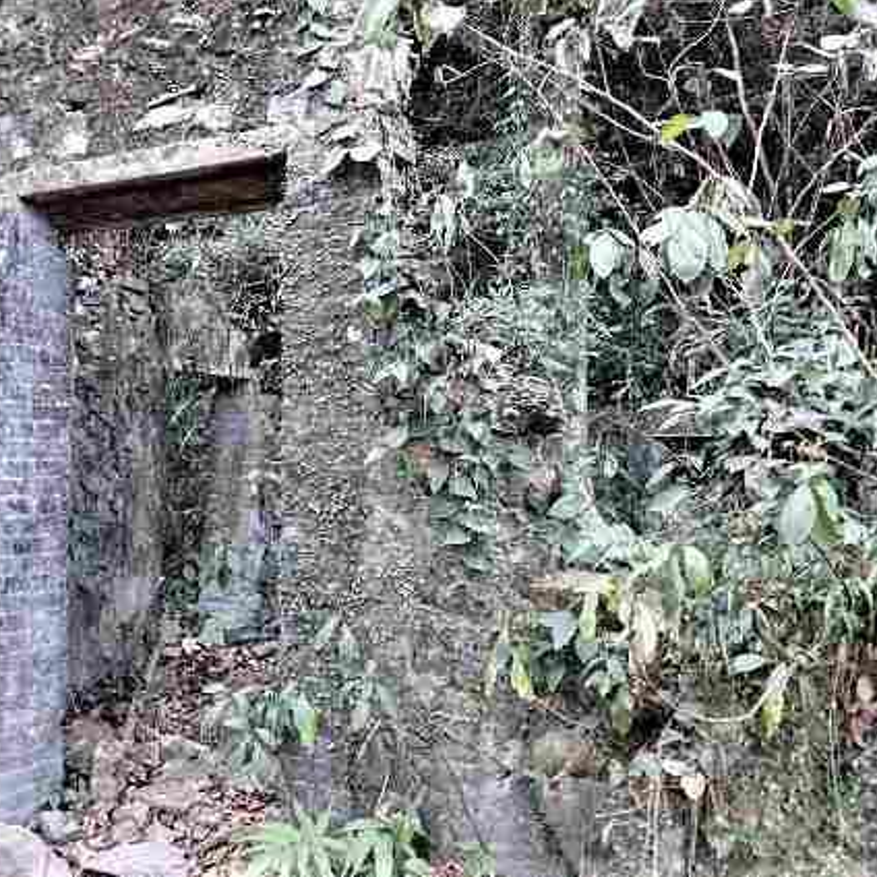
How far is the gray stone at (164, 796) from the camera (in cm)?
393.8
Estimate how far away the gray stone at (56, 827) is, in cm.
370.1
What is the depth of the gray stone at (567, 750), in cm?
279.7
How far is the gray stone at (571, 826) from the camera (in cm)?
275.2
